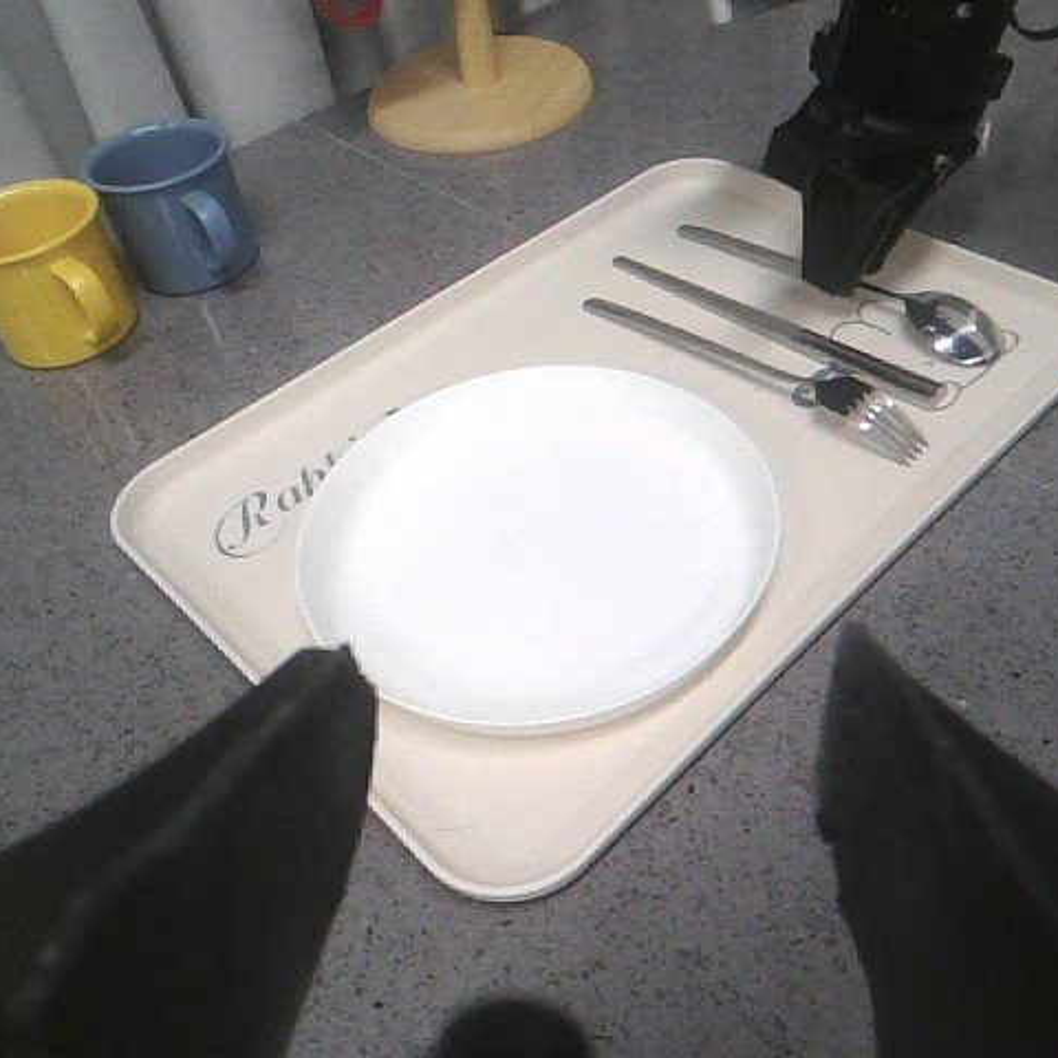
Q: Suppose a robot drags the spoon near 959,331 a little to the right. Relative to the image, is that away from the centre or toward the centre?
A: away from the centre
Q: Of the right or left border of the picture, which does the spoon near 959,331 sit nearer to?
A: right
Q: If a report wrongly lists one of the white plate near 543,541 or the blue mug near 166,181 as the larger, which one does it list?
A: the blue mug
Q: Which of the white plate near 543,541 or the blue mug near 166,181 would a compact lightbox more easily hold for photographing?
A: the blue mug
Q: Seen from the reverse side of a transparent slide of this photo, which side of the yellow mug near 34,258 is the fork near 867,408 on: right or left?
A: left
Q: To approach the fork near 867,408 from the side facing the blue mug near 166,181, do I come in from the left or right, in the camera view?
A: left
